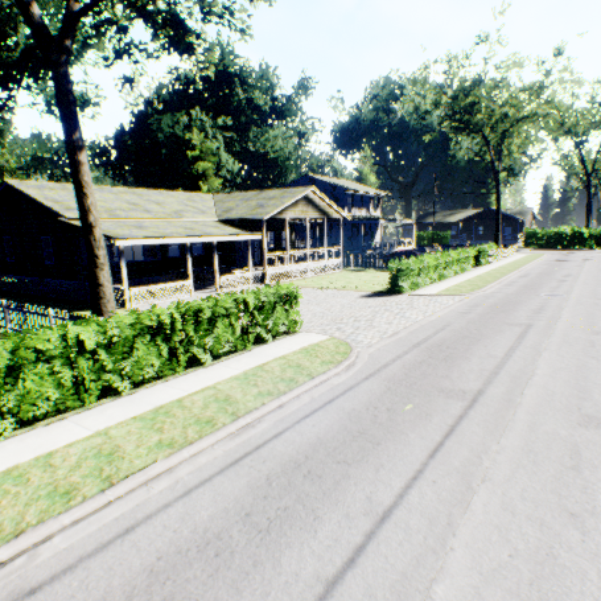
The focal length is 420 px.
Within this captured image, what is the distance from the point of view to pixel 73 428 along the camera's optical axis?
8284 mm

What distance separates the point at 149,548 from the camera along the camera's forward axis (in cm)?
514

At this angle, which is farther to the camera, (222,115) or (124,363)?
(222,115)

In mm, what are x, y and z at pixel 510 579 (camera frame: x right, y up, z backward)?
(2295, -3047, -4333)

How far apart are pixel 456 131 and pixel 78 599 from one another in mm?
53761

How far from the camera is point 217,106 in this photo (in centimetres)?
6654

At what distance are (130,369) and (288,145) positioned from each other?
55.7 meters

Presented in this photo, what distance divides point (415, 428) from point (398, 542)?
122 inches

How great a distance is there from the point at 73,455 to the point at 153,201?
83.6ft

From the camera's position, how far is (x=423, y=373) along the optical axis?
10851mm

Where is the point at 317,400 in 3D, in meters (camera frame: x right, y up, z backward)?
(0.40, -2.27, -9.38)

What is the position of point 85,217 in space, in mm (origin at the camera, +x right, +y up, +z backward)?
(-6348, 2429, -13111)

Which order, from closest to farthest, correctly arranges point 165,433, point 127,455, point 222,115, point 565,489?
point 565,489 < point 127,455 < point 165,433 < point 222,115

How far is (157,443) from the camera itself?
7546 mm

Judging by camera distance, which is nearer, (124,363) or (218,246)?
(124,363)

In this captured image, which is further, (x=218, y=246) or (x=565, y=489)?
(x=218, y=246)

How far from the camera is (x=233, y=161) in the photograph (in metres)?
65.6

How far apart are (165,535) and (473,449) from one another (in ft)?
16.4

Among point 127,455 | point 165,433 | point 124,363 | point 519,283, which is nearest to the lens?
point 127,455

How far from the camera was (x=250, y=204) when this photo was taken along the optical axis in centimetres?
3176

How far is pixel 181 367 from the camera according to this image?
11.2 m

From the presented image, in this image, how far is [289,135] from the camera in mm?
57971

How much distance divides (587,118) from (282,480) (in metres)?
77.0
